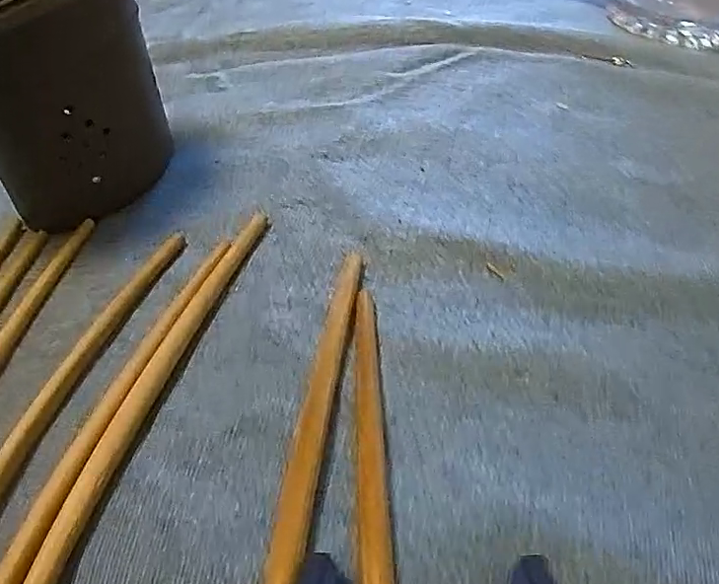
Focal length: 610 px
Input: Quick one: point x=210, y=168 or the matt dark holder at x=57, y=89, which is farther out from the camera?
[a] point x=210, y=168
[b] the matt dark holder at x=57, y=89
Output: a
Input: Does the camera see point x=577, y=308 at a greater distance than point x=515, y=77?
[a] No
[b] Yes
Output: a
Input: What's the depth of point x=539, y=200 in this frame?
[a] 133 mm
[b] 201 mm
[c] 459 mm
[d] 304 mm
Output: b
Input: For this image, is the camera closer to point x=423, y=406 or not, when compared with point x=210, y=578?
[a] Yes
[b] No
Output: b
